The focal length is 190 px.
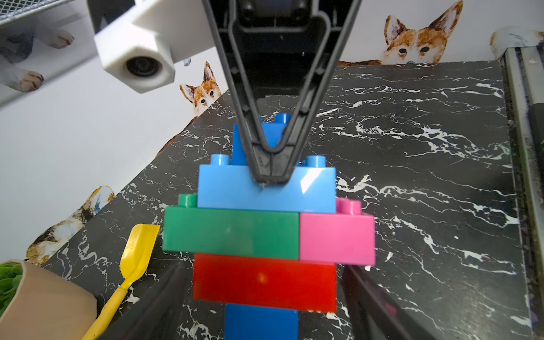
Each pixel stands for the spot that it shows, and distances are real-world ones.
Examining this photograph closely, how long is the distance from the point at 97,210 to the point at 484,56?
3.303ft

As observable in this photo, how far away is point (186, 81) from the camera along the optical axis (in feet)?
2.03

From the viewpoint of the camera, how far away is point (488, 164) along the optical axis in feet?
0.91

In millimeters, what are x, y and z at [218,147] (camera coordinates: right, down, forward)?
(-125, -45, 497)

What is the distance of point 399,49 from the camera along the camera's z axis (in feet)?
1.72

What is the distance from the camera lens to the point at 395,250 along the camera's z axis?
0.24 m

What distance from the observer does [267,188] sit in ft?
0.28

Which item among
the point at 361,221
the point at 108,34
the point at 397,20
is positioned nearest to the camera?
the point at 361,221

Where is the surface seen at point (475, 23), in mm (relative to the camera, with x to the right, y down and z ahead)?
(467, -296, 424)

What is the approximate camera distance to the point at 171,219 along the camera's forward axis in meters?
0.09

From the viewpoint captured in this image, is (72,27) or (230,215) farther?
(72,27)

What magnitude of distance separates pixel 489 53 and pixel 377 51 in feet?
0.77

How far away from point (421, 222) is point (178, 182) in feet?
1.51

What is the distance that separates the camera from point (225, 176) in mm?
89

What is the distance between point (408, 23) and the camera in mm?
484

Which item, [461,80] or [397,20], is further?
[397,20]

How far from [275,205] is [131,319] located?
61 mm
